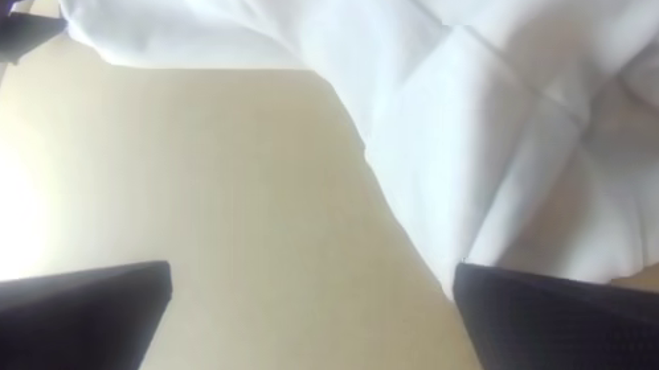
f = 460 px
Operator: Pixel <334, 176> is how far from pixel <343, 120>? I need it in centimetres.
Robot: ~2.7 centimetres
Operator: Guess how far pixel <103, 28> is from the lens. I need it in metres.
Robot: ~0.326 metres
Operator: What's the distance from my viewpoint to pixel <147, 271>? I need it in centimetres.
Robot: ~9.6 centimetres
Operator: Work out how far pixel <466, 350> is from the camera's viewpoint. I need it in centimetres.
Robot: ~17.2 centimetres
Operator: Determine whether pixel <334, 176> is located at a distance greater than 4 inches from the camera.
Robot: yes
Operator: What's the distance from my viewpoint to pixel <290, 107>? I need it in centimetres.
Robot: ~23.5 centimetres
